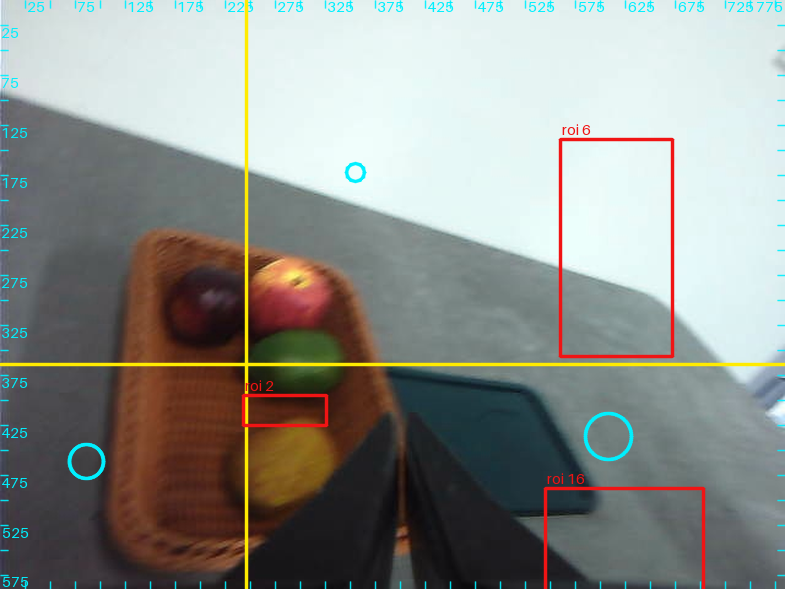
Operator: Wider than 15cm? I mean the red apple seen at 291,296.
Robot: No
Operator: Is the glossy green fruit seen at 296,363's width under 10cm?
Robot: Yes
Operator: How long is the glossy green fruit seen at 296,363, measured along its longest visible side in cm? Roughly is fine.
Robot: 8
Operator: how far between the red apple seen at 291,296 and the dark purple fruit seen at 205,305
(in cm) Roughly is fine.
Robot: 7
